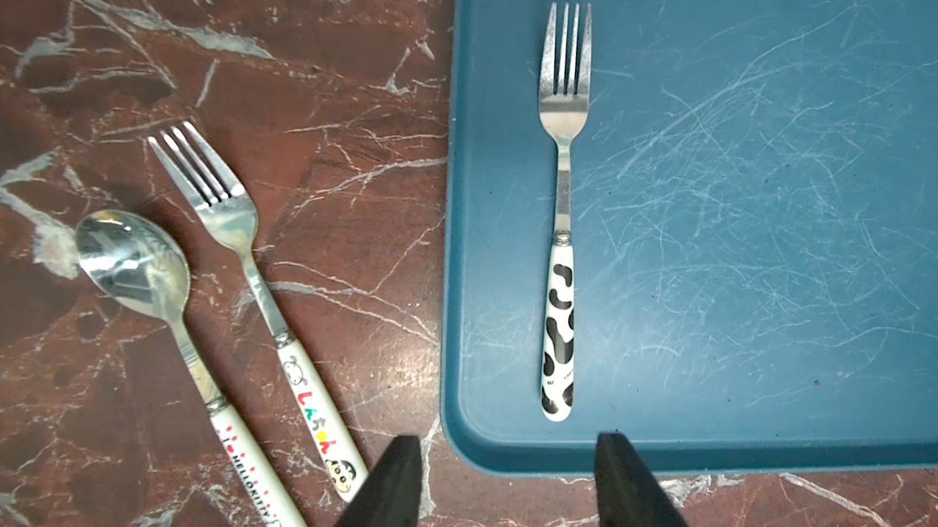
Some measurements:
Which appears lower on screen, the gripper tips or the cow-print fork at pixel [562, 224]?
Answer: the gripper tips
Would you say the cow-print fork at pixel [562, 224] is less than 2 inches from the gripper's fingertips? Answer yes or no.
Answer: no
